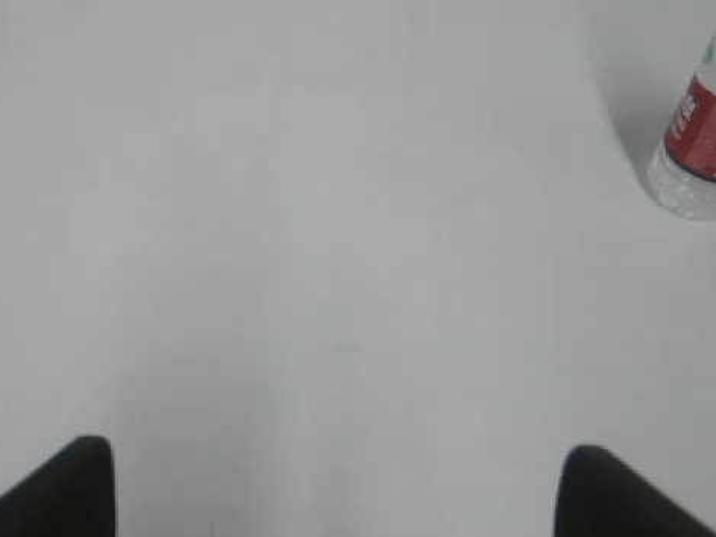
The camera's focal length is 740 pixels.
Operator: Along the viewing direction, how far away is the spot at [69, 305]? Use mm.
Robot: About 407 mm.
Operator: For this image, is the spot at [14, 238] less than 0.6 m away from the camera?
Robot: Yes.
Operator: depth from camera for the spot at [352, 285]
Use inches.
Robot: About 16.8 in.
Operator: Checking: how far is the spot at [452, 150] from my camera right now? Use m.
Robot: About 0.507 m.
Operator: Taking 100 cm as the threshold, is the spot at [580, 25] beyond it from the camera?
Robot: No.
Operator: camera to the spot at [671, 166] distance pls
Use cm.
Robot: About 46.1 cm.
